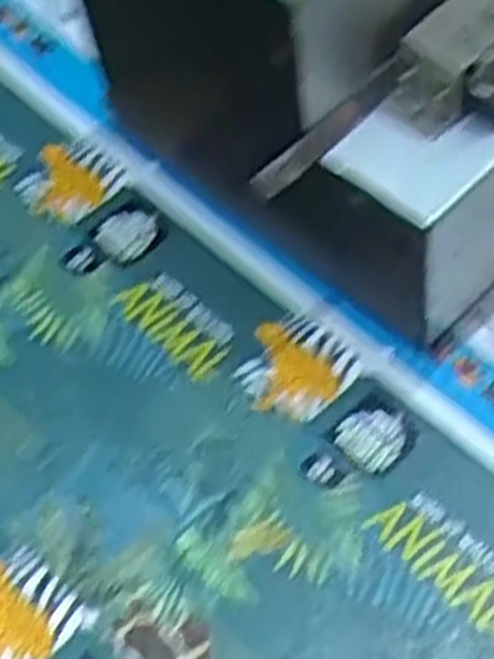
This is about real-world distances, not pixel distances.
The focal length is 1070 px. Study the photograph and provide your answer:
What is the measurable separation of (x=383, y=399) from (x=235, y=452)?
0.197 feet

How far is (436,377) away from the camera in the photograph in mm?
410

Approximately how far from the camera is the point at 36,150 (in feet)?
1.649

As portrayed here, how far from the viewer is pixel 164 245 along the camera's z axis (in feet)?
1.526

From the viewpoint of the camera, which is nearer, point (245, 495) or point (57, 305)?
point (245, 495)

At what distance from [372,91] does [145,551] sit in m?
0.181

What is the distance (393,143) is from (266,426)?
0.116 metres

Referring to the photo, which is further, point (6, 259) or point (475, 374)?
point (6, 259)

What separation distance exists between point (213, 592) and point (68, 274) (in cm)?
15.8

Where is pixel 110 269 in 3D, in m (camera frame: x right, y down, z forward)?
(-0.057, -0.025, 0.458)

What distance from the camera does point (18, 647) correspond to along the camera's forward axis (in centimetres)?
37.1

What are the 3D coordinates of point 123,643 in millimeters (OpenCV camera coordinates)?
(-43, 108, 367)

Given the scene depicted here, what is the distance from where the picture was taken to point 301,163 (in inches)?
14.38

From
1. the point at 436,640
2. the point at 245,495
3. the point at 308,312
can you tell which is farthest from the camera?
the point at 308,312

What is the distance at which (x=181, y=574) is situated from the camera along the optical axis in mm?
377

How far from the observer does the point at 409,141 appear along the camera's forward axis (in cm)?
36.7

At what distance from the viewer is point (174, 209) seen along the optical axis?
47.2 centimetres

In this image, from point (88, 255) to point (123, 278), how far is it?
21 millimetres

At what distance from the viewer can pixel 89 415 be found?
1.380 ft

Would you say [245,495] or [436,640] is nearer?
[436,640]

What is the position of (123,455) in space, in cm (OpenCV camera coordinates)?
(-4.7, 4.8, 40.9)

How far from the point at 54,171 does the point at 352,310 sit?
6.24 inches

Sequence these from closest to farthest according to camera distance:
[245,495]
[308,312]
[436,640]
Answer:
[436,640] → [245,495] → [308,312]
